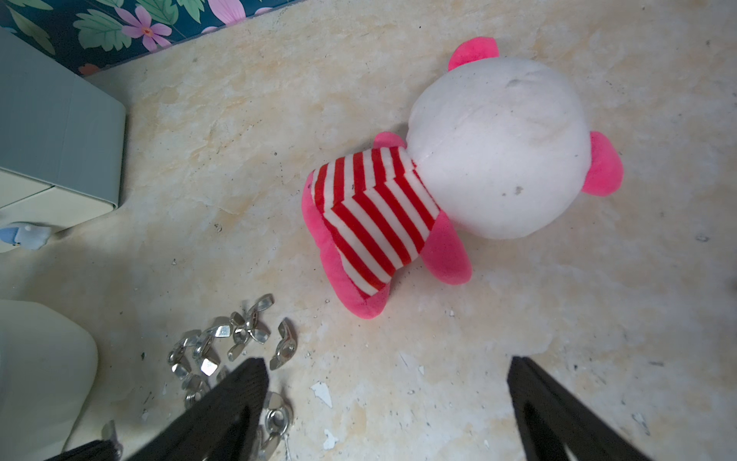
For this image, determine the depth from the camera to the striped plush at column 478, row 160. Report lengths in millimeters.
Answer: 141mm
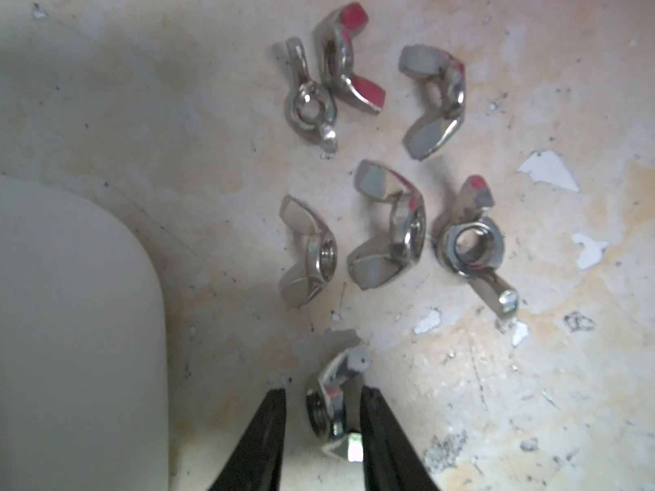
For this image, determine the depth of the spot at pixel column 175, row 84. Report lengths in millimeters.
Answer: 99mm
